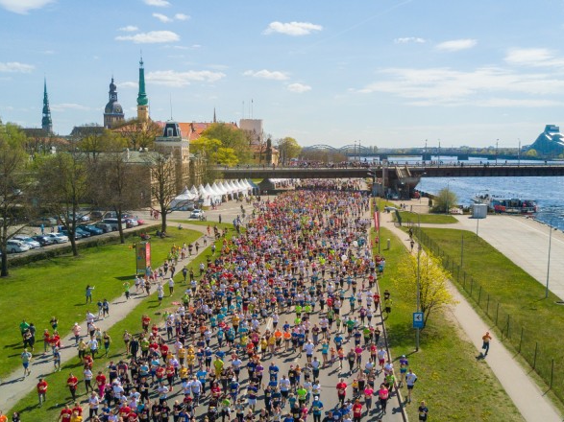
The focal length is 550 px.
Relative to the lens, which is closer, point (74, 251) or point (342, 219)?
point (74, 251)

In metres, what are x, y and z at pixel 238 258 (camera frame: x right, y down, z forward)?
(-3.43, 3.79, 43.81)

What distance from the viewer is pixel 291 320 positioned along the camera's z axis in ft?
99.8

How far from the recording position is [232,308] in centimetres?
3098

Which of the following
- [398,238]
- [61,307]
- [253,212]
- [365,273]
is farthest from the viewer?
[253,212]

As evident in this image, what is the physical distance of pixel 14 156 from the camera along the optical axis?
4427cm

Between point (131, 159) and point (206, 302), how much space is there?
53.5 meters

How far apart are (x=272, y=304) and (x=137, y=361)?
10.6 metres

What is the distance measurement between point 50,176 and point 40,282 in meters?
14.0

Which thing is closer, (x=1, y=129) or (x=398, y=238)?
(x=398, y=238)

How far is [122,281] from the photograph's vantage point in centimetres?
4035

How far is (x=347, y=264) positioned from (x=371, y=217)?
3562 cm

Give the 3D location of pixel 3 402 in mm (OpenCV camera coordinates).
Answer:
(-10617, 7317, 21370)

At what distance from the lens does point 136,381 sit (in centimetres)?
2148

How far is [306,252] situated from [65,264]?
64.9 feet

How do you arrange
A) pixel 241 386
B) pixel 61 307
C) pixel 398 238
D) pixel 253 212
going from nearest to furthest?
pixel 241 386, pixel 61 307, pixel 398 238, pixel 253 212

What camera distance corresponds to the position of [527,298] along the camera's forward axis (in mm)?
37543

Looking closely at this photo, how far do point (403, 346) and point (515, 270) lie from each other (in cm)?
2374

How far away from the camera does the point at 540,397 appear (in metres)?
21.8

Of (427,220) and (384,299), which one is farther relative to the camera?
(427,220)

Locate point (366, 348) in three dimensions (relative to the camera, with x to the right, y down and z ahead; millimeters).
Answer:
(4046, 6591, 26005)

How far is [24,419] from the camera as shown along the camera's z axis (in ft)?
65.0

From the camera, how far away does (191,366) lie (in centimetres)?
2411
